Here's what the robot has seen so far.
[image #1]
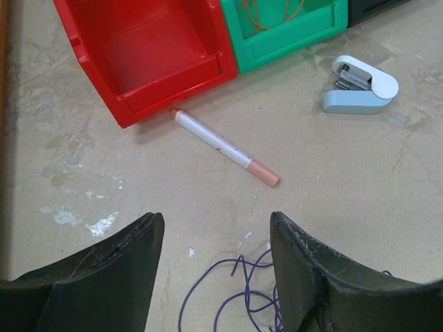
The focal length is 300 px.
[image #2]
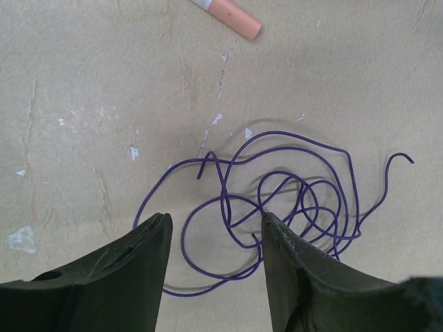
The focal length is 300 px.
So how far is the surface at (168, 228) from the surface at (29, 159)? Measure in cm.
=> 9.8
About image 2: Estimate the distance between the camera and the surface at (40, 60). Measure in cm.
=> 16.4
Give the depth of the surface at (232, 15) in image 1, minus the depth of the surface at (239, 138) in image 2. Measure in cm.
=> 5.8
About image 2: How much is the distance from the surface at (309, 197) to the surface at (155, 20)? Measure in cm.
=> 14.9
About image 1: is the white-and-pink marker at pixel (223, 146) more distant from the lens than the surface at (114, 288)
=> yep
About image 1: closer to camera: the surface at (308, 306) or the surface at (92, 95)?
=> surface at (308, 306)
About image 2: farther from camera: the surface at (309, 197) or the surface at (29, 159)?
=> surface at (309, 197)
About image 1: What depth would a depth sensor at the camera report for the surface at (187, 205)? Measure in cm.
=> 28.2
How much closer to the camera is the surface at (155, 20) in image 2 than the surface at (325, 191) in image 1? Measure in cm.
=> 11.5
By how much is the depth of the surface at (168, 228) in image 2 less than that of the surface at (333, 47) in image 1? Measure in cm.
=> 18.1
